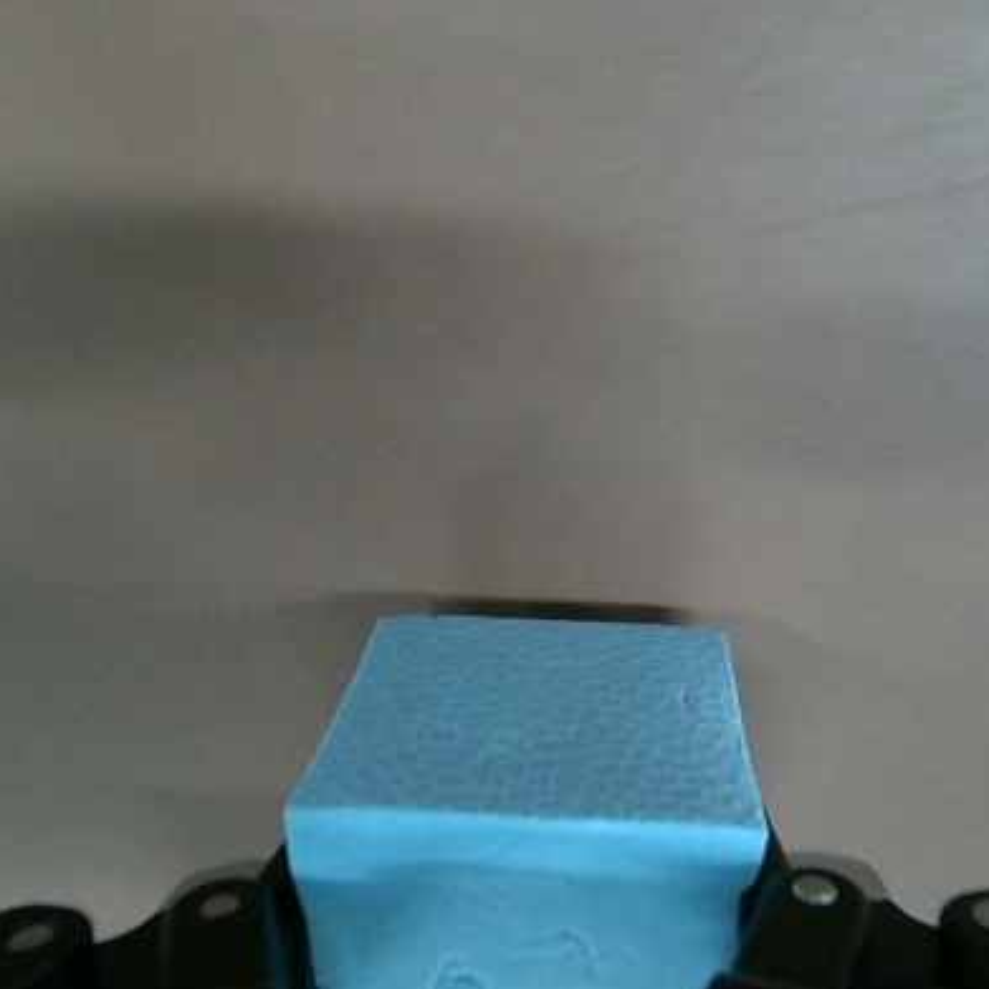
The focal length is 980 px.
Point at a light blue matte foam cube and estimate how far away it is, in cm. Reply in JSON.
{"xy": [529, 825], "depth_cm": 12.5}
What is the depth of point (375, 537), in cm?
17.9
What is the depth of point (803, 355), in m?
0.173
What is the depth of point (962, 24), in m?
0.160
